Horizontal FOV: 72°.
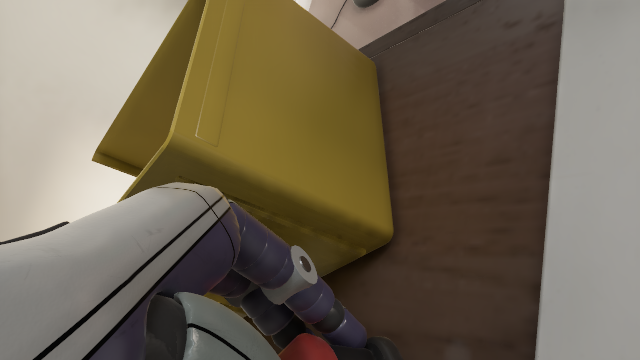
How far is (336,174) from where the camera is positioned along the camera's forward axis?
22.0 cm

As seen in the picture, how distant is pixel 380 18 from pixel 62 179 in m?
1.583

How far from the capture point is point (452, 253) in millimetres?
198

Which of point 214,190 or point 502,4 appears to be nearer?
point 214,190

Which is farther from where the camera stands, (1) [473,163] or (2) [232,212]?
(1) [473,163]

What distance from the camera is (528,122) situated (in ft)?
0.633

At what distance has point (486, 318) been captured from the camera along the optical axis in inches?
6.82

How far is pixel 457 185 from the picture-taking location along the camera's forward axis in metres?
0.211

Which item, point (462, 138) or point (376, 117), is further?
point (376, 117)

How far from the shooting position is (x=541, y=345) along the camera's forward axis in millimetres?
136

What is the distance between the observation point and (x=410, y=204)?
9.13 inches

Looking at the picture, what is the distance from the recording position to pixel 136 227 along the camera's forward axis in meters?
0.088

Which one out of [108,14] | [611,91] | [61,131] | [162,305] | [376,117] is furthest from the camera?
[108,14]

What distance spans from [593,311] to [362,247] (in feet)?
0.394

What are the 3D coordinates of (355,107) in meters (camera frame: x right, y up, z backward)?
(0.021, 0.043, -0.264)

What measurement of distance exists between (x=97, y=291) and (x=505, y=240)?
0.157 m

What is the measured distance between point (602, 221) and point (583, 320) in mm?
30

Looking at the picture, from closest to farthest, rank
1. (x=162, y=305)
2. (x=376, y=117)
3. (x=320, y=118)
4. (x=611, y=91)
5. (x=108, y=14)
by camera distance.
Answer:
(x=162, y=305), (x=611, y=91), (x=320, y=118), (x=376, y=117), (x=108, y=14)

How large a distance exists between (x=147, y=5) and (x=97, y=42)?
334 millimetres

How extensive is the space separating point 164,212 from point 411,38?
9.32 inches

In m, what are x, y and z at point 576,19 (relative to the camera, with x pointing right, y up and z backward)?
(0.099, 0.062, -0.172)

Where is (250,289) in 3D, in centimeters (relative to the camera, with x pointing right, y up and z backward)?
(-2.7, -4.2, -17.0)

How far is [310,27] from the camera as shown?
10.72 inches
